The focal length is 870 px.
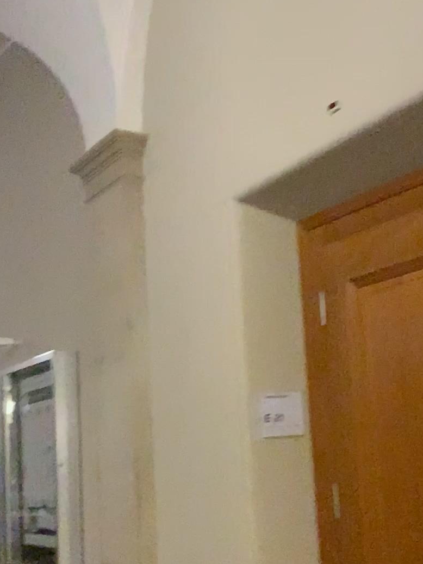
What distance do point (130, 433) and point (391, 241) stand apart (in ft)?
6.55

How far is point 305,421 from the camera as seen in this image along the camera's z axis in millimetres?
3994

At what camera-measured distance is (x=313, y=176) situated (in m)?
3.76

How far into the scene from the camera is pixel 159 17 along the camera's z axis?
4.92 metres

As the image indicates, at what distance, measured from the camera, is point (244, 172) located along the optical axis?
4060 millimetres

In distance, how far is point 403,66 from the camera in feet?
10.3

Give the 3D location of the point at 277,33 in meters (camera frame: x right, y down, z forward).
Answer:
(0.29, -1.08, 3.88)

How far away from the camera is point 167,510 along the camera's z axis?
449 cm

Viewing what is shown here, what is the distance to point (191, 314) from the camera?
4.42 meters

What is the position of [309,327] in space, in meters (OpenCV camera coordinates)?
(0.46, 0.21, 4.05)

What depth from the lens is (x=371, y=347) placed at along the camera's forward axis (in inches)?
145

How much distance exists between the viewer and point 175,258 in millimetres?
4612

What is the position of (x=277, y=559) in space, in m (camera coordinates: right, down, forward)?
(0.29, 1.25, 3.83)
